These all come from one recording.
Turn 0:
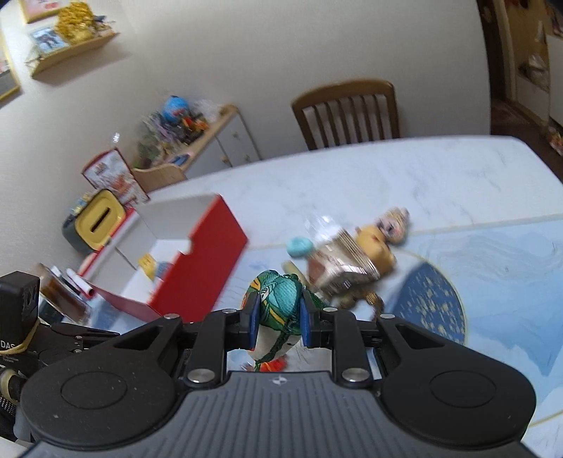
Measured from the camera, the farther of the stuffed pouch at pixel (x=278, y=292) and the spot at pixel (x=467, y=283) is the spot at pixel (x=467, y=283).
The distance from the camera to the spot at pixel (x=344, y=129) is 110 cm.
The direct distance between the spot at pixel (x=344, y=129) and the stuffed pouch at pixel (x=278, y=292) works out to 113 cm.
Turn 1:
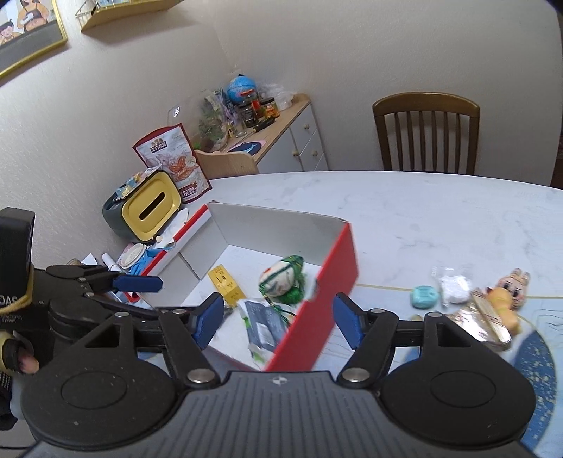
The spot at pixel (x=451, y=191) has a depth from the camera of 44 cm.
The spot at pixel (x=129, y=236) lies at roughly 60 cm from the camera.
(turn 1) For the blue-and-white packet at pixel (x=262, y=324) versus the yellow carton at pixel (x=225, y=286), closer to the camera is the blue-and-white packet.
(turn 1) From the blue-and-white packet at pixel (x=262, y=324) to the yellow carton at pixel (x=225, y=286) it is 12 cm.
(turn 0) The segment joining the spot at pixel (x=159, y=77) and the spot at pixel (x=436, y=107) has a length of 140 cm.
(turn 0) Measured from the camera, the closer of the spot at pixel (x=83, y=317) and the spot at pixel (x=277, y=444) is the spot at pixel (x=277, y=444).
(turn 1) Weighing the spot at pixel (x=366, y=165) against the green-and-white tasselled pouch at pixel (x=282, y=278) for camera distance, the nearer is the green-and-white tasselled pouch at pixel (x=282, y=278).
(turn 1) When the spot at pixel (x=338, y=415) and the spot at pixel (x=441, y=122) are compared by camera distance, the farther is the spot at pixel (x=441, y=122).
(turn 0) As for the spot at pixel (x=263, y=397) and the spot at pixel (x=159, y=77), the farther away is the spot at pixel (x=159, y=77).
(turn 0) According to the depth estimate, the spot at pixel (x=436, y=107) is 98 cm from the camera.
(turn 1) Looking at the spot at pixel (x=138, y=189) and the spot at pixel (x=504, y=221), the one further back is the spot at pixel (x=138, y=189).
